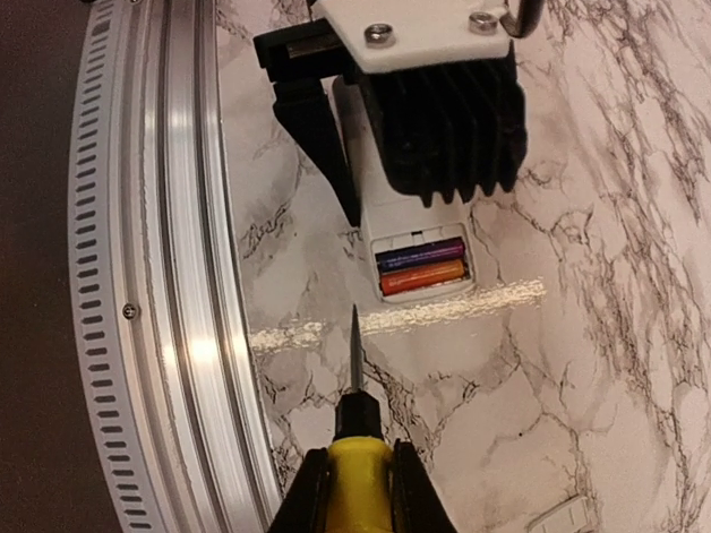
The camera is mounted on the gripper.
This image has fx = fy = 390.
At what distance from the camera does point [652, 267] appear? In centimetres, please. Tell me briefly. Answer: Somewhere near 24.8 cm.
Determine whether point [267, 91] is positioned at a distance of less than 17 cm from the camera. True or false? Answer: false
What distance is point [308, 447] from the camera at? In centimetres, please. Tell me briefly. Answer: I'd say 22.0 cm.
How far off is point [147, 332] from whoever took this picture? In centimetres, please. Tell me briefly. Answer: It's about 22.3 cm away.
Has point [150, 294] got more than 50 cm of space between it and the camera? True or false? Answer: false
